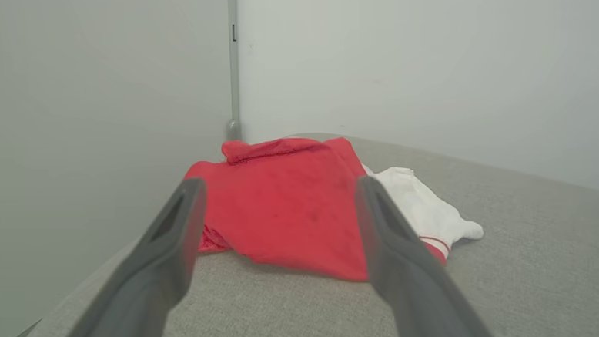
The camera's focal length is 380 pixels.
| further back: the spot at <220, 123> or the spot at <594, 278> | The spot at <220, 123> |
| the spot at <125, 55> z distance from camera | 61.3 cm |
| more distant: the spot at <418, 117> or the spot at <289, 96> | The spot at <289, 96> |
| farther item, the spot at <485, 89> vs the spot at <45, 166> | The spot at <485, 89> |
| 3D dist the spot at <418, 117> to the spot at <289, 96> | 29.3 cm |
